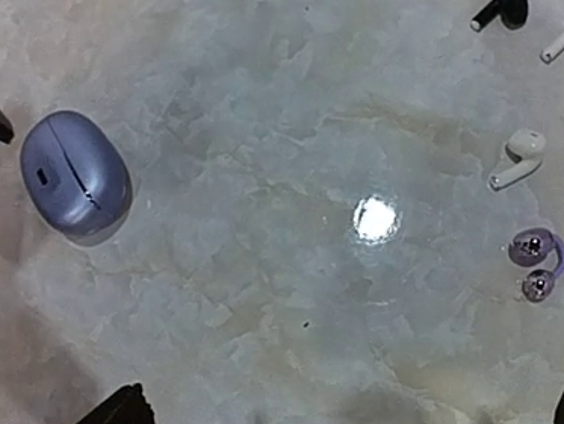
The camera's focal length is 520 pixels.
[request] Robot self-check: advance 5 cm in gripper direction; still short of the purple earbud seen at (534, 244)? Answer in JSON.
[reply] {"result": true}
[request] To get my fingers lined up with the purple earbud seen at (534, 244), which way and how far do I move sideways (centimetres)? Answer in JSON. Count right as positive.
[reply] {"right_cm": 7.7}
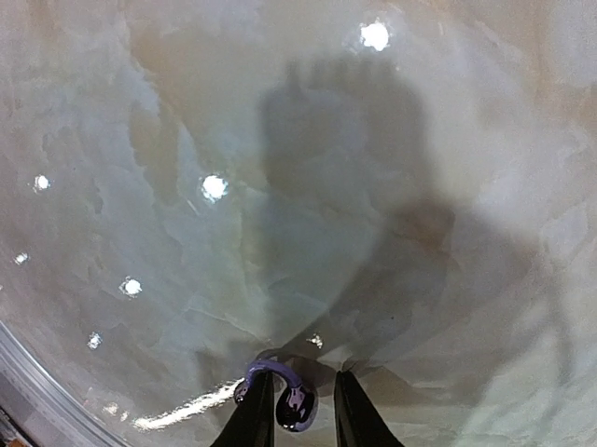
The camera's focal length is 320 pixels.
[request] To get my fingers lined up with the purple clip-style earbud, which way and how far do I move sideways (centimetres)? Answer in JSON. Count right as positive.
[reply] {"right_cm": -0.2}
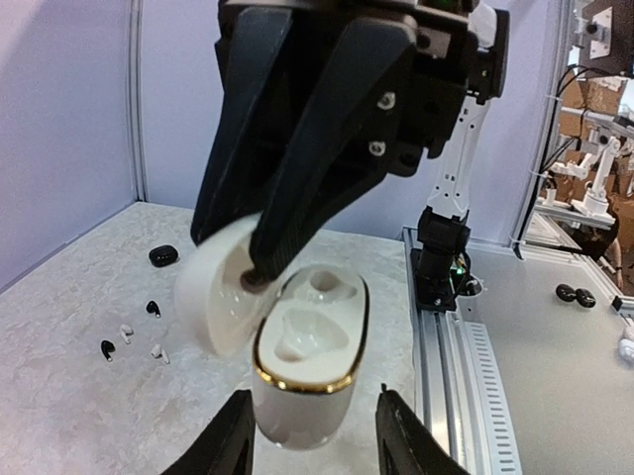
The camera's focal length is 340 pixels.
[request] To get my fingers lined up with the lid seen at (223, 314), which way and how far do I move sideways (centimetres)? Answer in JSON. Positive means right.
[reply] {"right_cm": -2.0}
